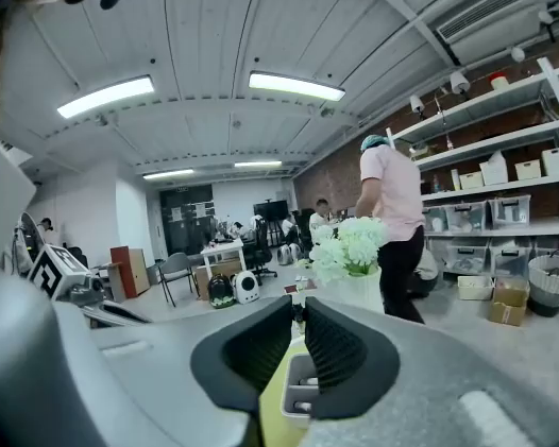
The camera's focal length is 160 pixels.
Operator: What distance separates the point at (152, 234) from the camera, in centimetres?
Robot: 422.9 centimetres
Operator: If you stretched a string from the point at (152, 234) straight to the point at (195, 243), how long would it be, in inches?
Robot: 52.0 inches
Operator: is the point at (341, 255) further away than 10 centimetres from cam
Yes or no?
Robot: yes
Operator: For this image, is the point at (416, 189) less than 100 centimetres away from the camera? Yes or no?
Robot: yes
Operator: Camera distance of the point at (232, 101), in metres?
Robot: 1.979 metres
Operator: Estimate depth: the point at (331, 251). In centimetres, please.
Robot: 24.5 centimetres
